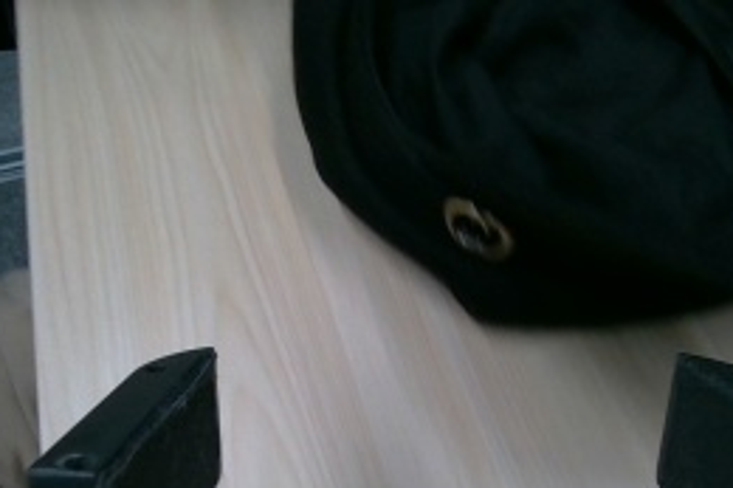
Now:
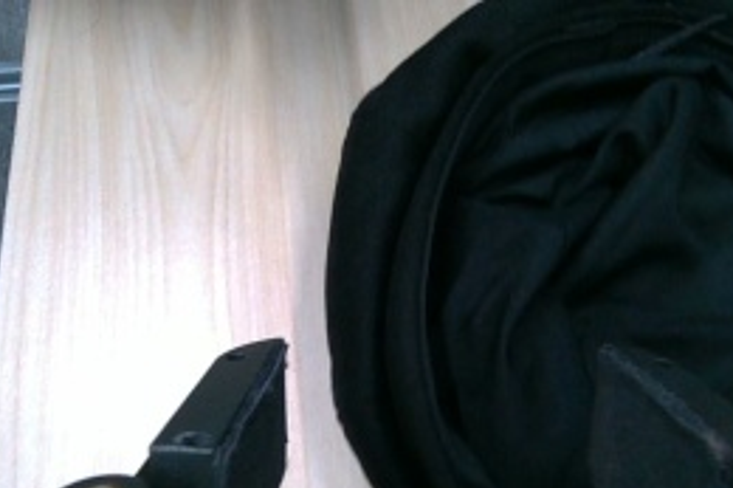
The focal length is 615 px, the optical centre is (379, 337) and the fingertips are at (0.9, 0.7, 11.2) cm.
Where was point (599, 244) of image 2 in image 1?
[498, 22]
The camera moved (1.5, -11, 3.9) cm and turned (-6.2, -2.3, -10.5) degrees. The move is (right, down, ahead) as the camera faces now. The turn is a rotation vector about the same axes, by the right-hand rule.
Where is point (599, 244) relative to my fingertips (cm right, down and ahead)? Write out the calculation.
In image 1: (498, 22)
Lens distortion: small
Without the rotation = (498, 22) rotated by (6.2, 2.3, 10.5) degrees = (598, -39)
Disparity in y = -39 - 244 = -283 px
Pixels from centre = -39 - 337 = -376 px
Depth = (focal length · move down - pixels from centre · move ahead) / disparity = (615 · (-11) - (-376) · 3.9) / (-283) = (-6765 - (-1466.4)) / (-283) = -5298.6 / (-283) = 18.7 cm
Right of the camera = (x - centre x) · depth / focal length = (599 - 379) · 18.7 / 615 = 6.7 cm
Down from the camera = (y - centre y) · depth / focal length = (244 - 337) · 18.7 / 615 = -2.8 cm
From the fingertips = (right, down, depth) - fingertips = (6.7, -2.8, 18.7) - (0.9, 0.7, 11.2) = (5.8, -3.5, 7.5) cm
Is that point where the fingertips would close? no
